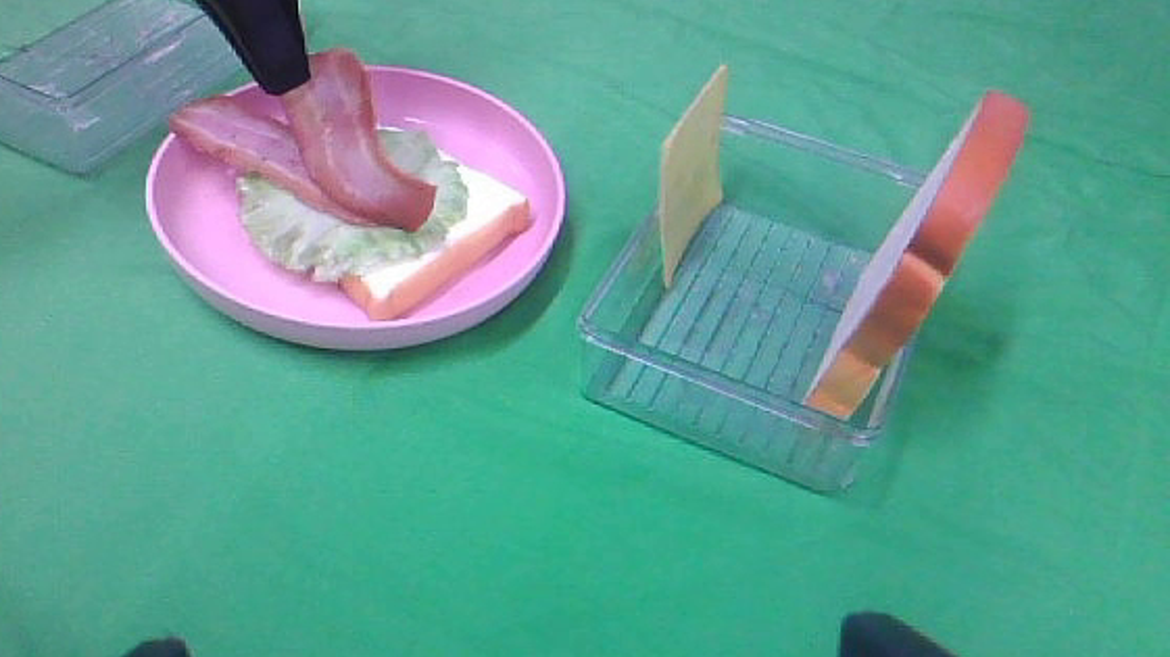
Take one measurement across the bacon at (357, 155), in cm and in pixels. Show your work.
Real span ≈ 8.4 cm
Edge pixels: (311, 76), (398, 226)
Span in the image = √((398 - 311)² + (226 - 76)²) = 173 px
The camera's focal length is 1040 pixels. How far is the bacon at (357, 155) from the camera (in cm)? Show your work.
Depth = focal length × real span / span in the image = 1040 × 8.4 / 173 = 50.5 cm
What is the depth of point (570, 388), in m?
0.48
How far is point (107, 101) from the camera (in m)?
0.60
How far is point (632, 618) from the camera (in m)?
0.40
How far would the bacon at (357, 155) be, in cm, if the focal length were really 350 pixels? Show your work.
Depth = focal length × real span / span in the image = 350 × 8.4 / 173 = 17.0 cm
